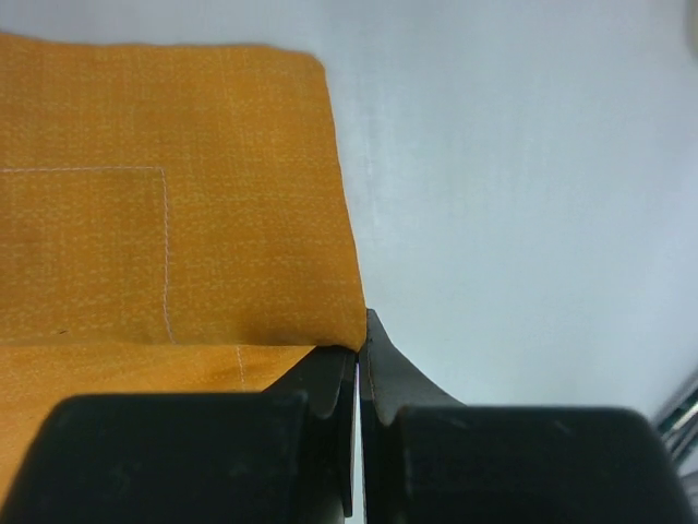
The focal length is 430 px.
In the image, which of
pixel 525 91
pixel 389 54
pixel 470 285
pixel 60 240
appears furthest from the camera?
pixel 470 285

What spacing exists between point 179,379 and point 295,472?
13.7 cm

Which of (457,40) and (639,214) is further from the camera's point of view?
(639,214)

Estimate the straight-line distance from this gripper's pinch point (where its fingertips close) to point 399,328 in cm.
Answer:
5.5

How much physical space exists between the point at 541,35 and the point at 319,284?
0.408 ft

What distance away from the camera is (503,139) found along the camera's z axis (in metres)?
0.171

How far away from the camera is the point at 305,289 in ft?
0.405

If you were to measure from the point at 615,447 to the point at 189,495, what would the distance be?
0.031 meters

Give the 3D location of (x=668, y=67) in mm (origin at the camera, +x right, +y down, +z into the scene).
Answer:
(133, -83, 179)

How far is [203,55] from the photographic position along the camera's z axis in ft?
0.409

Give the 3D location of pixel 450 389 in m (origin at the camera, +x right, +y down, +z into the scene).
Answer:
(0.052, 0.069, 0.231)

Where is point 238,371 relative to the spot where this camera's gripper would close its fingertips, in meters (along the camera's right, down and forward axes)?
(-0.046, 0.023, 0.015)

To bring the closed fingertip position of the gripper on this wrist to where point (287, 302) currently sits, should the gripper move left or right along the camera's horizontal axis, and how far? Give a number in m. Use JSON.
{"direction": "left", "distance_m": 0.020}

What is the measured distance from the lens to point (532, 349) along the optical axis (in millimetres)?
237

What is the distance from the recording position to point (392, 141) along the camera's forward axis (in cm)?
15.7

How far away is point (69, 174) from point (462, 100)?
133 mm

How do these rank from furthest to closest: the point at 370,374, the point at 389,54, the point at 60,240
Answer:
the point at 389,54 > the point at 60,240 > the point at 370,374

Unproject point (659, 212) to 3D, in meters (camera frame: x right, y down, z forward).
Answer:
(0.159, -0.026, 0.219)

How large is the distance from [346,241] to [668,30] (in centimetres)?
16.1

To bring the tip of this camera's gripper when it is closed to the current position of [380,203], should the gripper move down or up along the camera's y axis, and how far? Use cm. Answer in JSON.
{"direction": "up", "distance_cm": 4.2}

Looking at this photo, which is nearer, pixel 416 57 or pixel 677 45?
pixel 416 57

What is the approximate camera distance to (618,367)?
0.276 metres

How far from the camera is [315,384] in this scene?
81 millimetres

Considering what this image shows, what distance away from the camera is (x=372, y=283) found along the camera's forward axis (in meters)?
0.183

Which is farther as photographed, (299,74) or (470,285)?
(470,285)

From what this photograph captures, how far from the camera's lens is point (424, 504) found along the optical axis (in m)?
0.029

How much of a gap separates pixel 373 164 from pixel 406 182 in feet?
0.053
